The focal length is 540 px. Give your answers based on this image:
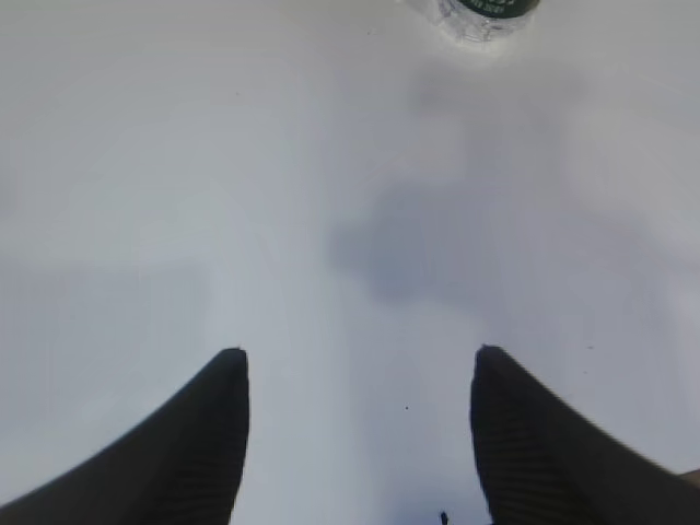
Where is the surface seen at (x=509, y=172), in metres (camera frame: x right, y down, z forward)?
(0.092, -0.042, 0.312)

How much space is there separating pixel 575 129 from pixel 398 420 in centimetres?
19.7

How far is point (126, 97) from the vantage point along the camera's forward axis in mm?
300

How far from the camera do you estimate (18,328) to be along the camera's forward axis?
0.892 ft

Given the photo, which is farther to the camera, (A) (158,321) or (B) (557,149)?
(B) (557,149)

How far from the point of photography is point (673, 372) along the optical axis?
296mm

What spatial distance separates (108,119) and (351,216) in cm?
14.3

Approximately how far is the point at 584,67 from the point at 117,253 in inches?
11.44

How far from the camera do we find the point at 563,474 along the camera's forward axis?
0.073 metres

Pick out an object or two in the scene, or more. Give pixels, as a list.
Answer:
- water bottle (481, 12)

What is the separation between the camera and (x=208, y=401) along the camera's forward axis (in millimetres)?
93

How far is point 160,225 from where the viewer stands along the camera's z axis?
0.946 feet

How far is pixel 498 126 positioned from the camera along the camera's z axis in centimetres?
31.7

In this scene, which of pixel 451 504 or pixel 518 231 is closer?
pixel 451 504

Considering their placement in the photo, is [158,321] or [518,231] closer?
[158,321]

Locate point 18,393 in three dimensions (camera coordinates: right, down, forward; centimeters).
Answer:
(-16.3, 7.3, 26.6)

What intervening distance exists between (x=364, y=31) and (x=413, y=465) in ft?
0.803

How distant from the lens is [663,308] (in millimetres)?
303
